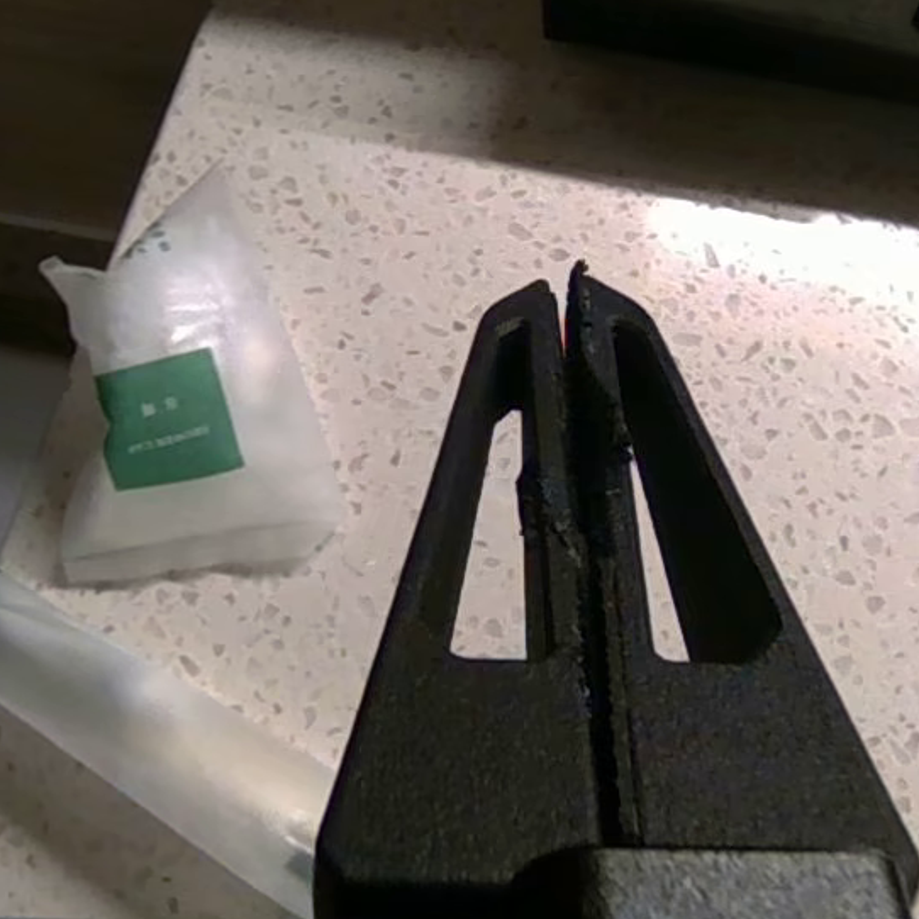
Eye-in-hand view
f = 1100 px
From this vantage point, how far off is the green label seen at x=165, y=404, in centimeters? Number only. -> 24.0
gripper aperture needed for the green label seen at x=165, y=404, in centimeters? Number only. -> 2.7
